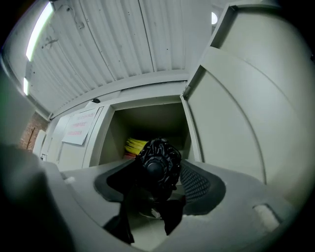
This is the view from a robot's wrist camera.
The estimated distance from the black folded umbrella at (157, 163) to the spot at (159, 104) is seventeen centimetres.
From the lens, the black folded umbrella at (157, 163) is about nine centimetres away.
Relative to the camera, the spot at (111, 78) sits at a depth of one hundred six centimetres.
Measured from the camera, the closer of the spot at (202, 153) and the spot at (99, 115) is the spot at (202, 153).
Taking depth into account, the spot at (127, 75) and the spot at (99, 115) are one hundred seventeen centimetres apart.
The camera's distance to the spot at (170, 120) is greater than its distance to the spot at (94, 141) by thirteen centimetres.
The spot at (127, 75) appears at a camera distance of one hundred five centimetres.
